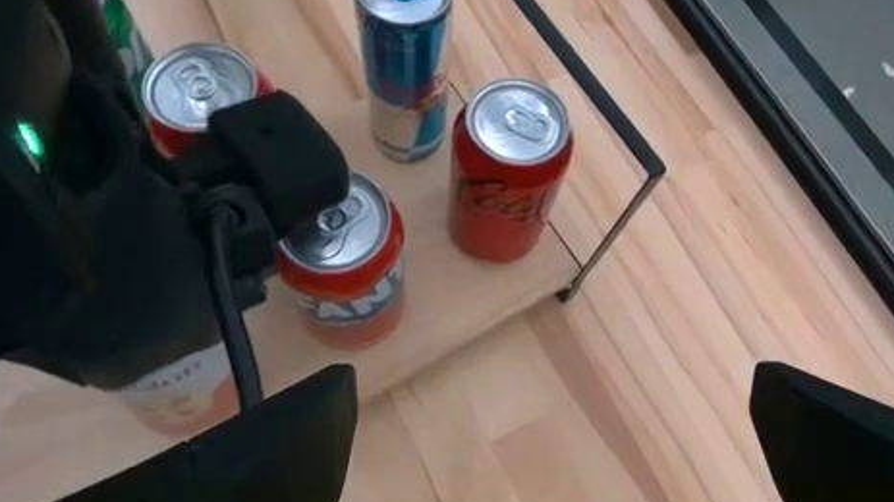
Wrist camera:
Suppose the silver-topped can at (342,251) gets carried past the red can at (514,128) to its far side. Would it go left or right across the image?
Right

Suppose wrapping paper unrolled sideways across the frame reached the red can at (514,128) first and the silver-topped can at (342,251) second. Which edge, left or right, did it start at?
Right

